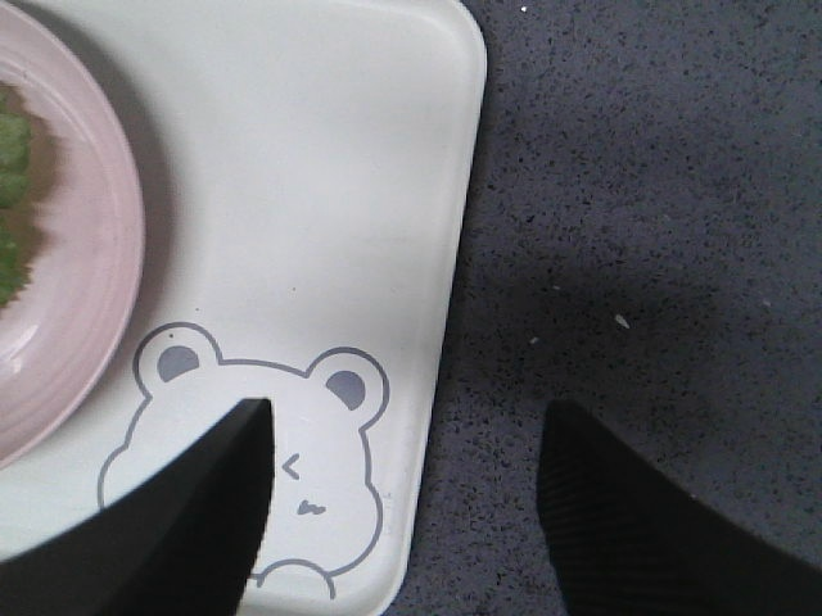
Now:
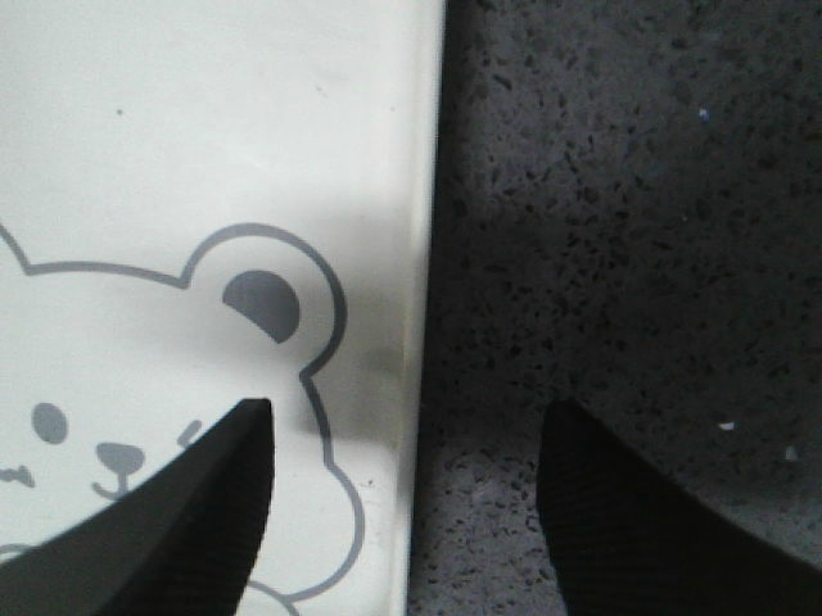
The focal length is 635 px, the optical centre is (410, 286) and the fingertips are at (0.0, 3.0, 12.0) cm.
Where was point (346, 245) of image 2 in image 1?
[393, 357]
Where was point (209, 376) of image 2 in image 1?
[309, 428]
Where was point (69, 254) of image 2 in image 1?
[247, 355]
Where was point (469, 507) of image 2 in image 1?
[440, 515]
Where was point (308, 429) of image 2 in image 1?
[359, 462]
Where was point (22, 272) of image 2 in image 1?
[217, 363]
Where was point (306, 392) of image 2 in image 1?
[361, 439]
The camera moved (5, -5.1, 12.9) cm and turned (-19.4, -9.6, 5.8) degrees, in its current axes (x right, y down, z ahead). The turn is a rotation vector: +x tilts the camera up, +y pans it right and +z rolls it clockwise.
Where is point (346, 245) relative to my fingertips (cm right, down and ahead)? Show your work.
Match in image 1: (393, 357)
Lens distortion: small
Without the rotation = (393, 357) rotated by (19.4, 9.6, -5.8) degrees = (498, 134)
Disparity in x = 498 − 346 = 152 px
Pixels from centre = 498 − 410 = 88 px
Depth = (focal length × move right − pixels from centre × move ahead) / disparity = (635 × 5 − 88 × 12.9) / 152 = (3175 − 1135.2) / 152 = 2039.8 / 152 = 13.4 cm
Right of the camera = (x − centre x) × depth / focal length = (346 − 410) × 13.4 / 635 = -1.4 cm
Down from the camera = (y − centre y) × depth / focal length = (245 − 286) × 13.4 / 635 = -0.9 cm
Offset = (right, down, depth) − fingertips = (-1.4, -0.9, 13.4) − (0.0, 3.0, 12.0) = (-1.4, -3.9, 1.4) cm
Between the fingers? no
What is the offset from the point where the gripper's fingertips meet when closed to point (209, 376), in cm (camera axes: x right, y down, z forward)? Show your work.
Match in image 1: (309, 428)
Lens distortion: small
Without the rotation = (309, 428) rotated by (19.4, 9.6, -5.8) degrees = (422, 214)
Disparity in x = 422 − 209 = 213 px
Pixels from centre = 422 − 410 = 12 px
Depth = (focal length × move right − pixels from centre × move ahead) / disparity = (635 × 5 − 12 × 12.9) / 213 = (3175 − 154.8) / 213 = 3020.2 / 213 = 14.2 cm
Right of the camera = (x − centre x) × depth / focal length = (209 − 410) × 14.2 / 635 = -4.5 cm
Down from the camera = (y − centre y) × depth / focal length = (376 − 286) × 14.2 / 635 = 2.0 cm
Offset = (right, down, depth) − fingertips = (-4.5, 2.0, 14.2) − (0.0, 3.0, 12.0) = (-4.5, -1.0, 2.2) cm
Between the fingers? no
